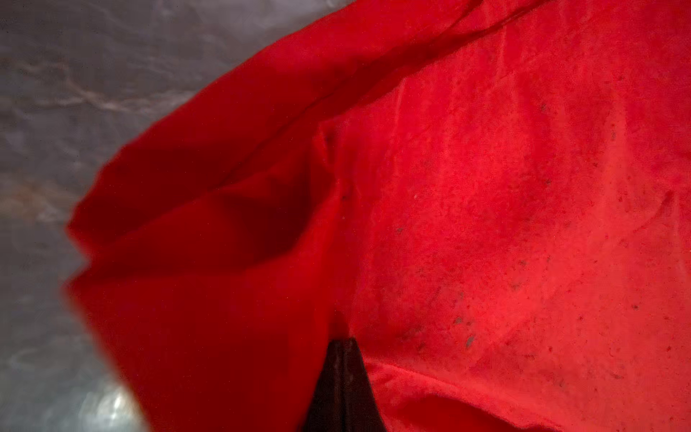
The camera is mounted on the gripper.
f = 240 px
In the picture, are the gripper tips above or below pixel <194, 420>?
The gripper tips appear above pixel <194, 420> in the picture.
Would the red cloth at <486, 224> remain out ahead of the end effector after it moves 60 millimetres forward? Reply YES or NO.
NO
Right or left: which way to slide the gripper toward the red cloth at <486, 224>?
Hmm, right.
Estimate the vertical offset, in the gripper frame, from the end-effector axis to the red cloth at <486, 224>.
It's 36 millimetres up.
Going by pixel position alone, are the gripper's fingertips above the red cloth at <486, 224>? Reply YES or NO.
NO.
